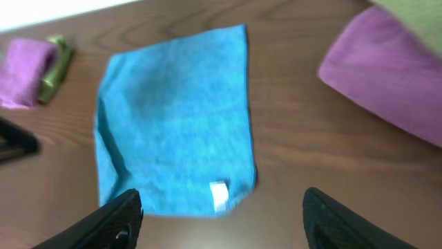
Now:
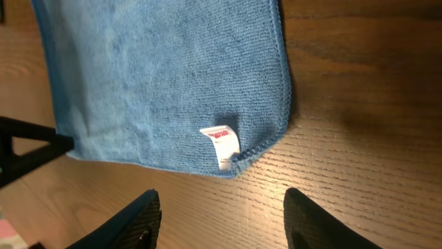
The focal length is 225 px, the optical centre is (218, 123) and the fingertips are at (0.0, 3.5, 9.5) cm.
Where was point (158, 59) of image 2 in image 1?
[186, 149]
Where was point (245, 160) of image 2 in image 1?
[233, 201]
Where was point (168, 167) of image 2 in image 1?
[178, 214]
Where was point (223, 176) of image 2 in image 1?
[217, 214]
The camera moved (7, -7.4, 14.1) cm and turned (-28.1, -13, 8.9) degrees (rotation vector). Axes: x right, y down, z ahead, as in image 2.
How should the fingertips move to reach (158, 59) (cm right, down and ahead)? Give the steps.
Same point in image 1: (186, 149)
Lens distortion: small
Corrected for the turn = (186, 149) rotated by (28.1, 13, -8.9) degrees = (233, 35)
Parallax in x = 233 − 158 = 75 px
Pixels from centre = 233 − 218 = 15 px
Depth = (focal length × move right − pixels from centre × move ahead) ÷ parallax = (225 × 7 − 15 × 14.1) ÷ 75 = (1575 − 211.5) ÷ 75 = 1363.5 ÷ 75 = 18.2 cm
Right of the camera = (x − centre x) × depth ÷ focal length = (158 − 218) × 18.2 ÷ 225 = -4.9 cm
Down from the camera = (y − centre y) × depth ÷ focal length = (59 − 123) × 18.2 ÷ 225 = -5.2 cm
Offset = (right, down, depth) − fingertips = (-4.9, -5.2, 18.2) − (0.0, 3.5, 9.5) = (-4.9, -8.7, 8.7) cm
Between the fingers? no
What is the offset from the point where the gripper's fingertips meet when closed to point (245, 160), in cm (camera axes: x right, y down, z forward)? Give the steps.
Same point in image 1: (233, 201)
Lens distortion: small
Corrected for the turn = (233, 201) rotated by (28.1, 13, -8.9) degrees = (288, 81)
Parallax in y = 81 − 160 = -79 px
Pixels from centre = 81 − 123 = -42 px
Depth = (focal length × move down − pixels from centre × move ahead) ÷ parallax = (225 × (-7.4) − (-42) × 14.1) ÷ (-79) = (-1665 − (-592.2)) ÷ (-79) = -1072.8 ÷ (-79) = 13.6 cm
Right of the camera = (x − centre x) × depth ÷ focal length = (245 − 218) × 13.6 ÷ 225 = 1.6 cm
Down from the camera = (y − centre y) × depth ÷ focal length = (160 − 123) × 13.6 ÷ 225 = 2.2 cm
Offset = (right, down, depth) − fingertips = (1.6, 2.2, 13.6) − (0.0, 3.5, 9.5) = (1.6, -1.3, 4.1) cm
Between the fingers? no
